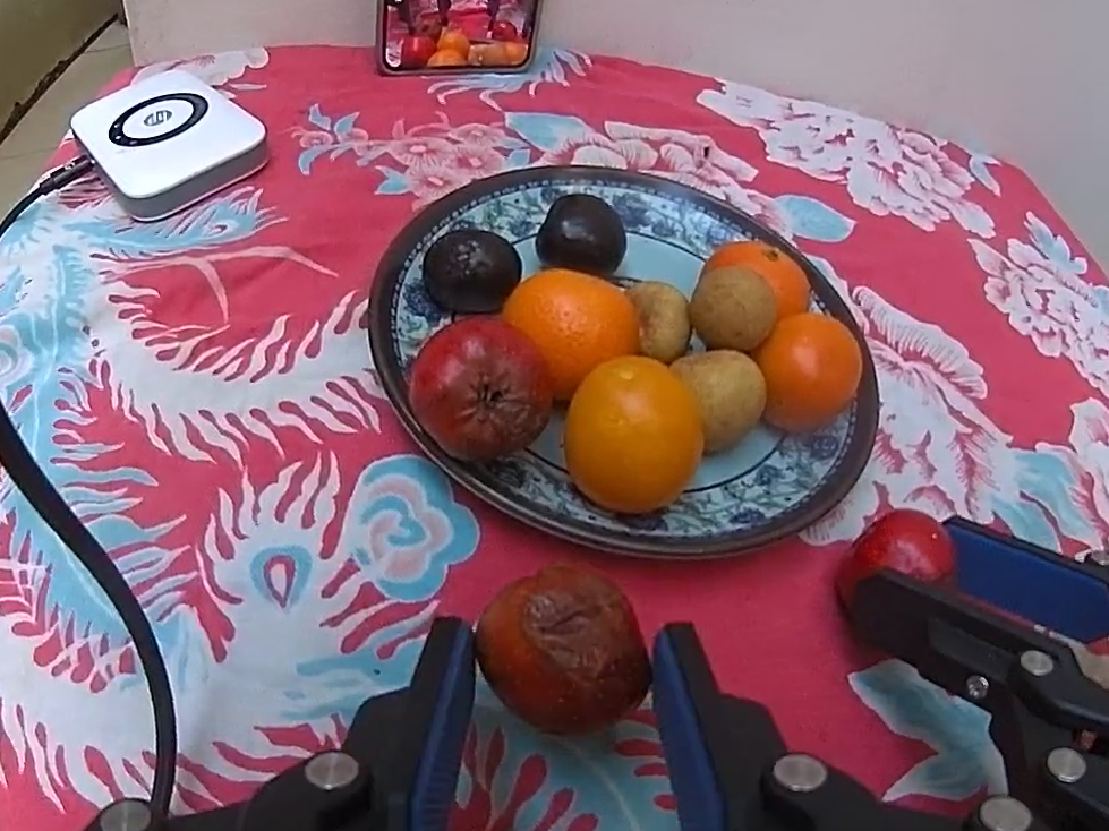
### How wide is the wrinkled brown-red fruit at <557, 640> where the fingers would close on it, in centimetres?
3 centimetres

### At what distance from the camera does the blue patterned plate appear, in centimetres?
18 centimetres

### If I'm looking through this camera, how far away is the wrinkled brown-red fruit at <557, 640>, in centimetres?
11 centimetres

### For this photo, is the white charger or the tan round fruit at <727, 385> closer to the camera?
The tan round fruit

